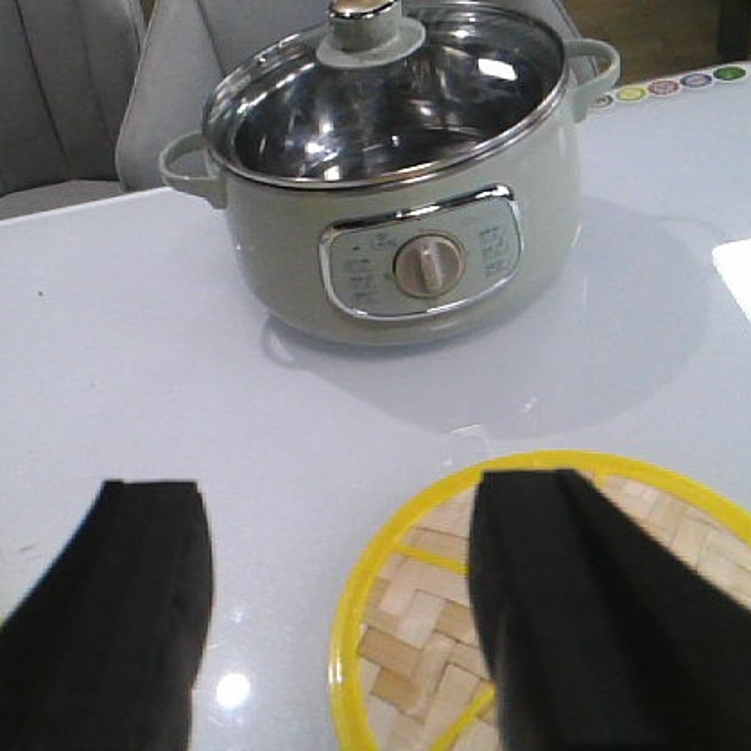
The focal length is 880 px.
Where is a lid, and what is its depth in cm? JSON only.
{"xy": [422, 69], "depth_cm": 54.5}
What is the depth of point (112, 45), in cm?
133.1
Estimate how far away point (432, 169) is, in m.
0.492
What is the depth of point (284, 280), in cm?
55.9
